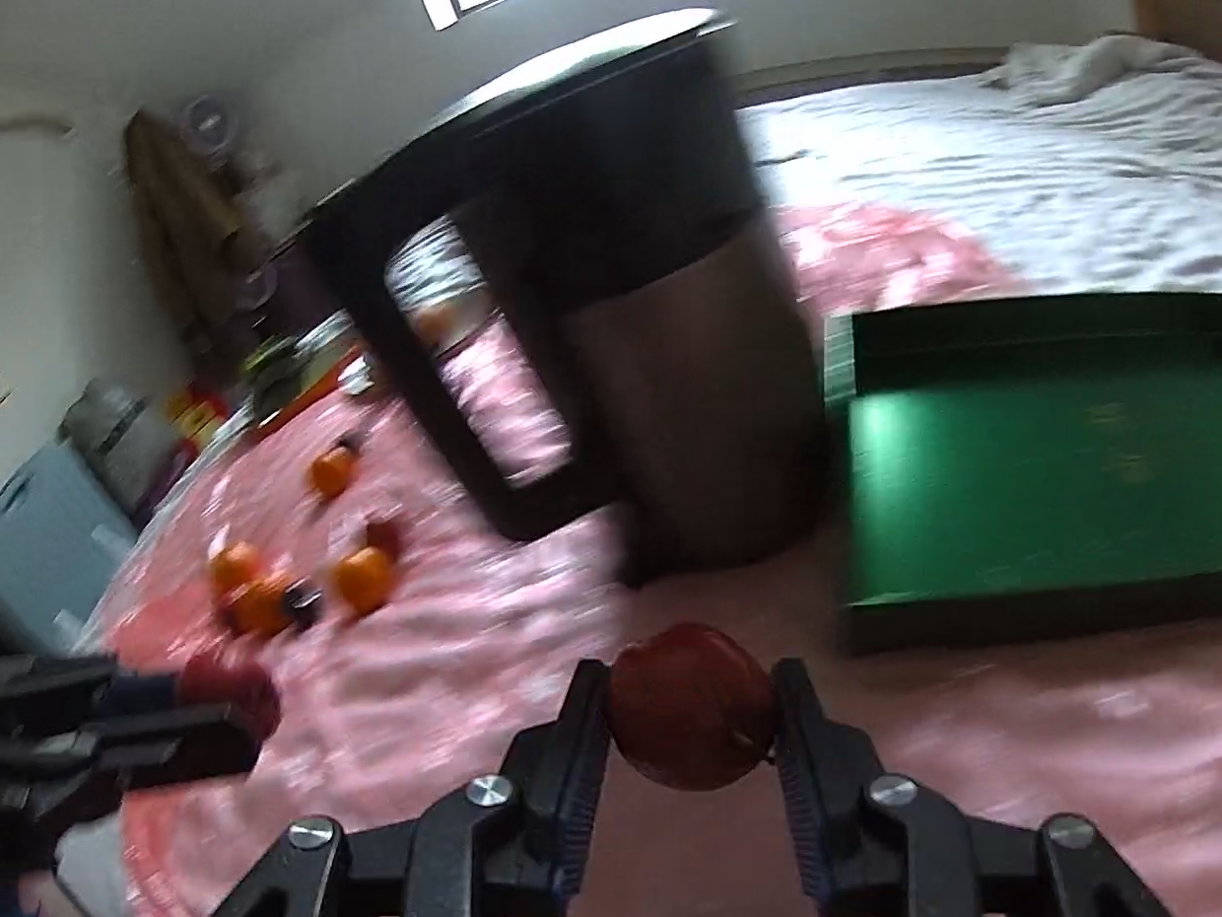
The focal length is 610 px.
If this photo were rotated 360 degrees, which side would the green tray at (1069, 464) be on, left or right?
=> right
If this photo were printed on thin paper and viewed from the back against a light, which side would the green tray at (1069, 464) be on, left or right?
=> left
